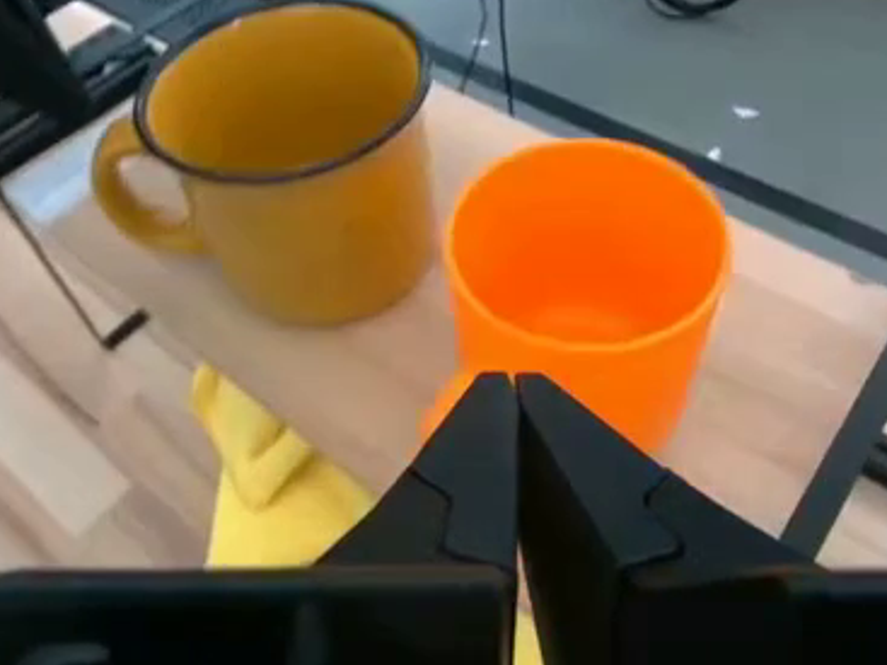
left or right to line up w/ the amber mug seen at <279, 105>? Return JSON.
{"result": "left"}
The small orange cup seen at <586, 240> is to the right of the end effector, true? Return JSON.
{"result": true}
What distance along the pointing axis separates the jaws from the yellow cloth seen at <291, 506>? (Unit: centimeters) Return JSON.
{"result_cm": 24.8}
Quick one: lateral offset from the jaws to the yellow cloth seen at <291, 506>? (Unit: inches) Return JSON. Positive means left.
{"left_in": 3.8}
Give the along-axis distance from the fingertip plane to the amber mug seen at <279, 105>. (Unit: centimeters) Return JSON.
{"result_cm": 24.4}
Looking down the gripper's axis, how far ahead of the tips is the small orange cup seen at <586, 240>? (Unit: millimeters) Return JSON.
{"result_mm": 179}
